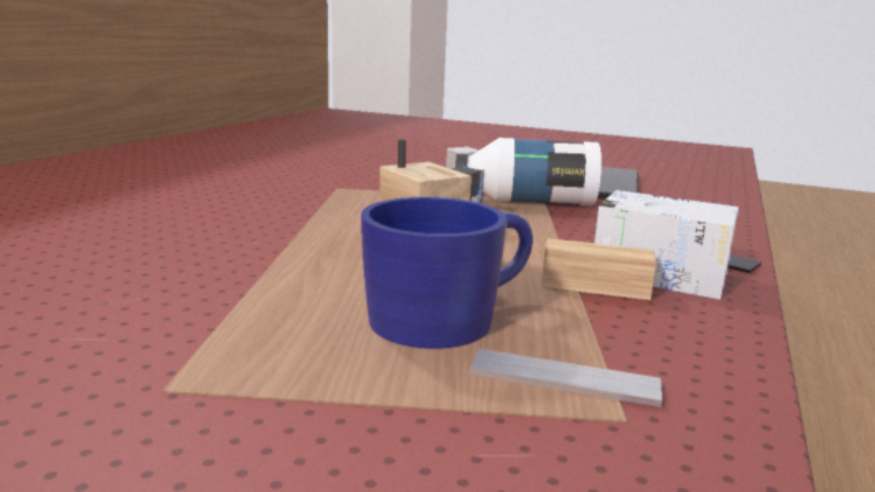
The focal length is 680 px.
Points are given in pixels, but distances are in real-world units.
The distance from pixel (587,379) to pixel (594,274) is 13.6 cm.
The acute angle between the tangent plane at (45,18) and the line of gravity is 0 degrees.
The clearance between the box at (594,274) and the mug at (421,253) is 2.1 cm.
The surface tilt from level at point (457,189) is 90 degrees.
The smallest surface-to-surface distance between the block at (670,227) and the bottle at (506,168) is 12.8 cm.
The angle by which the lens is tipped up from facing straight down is 72 degrees.
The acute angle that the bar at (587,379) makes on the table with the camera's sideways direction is 16 degrees.
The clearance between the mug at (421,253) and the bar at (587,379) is 1.3 cm.
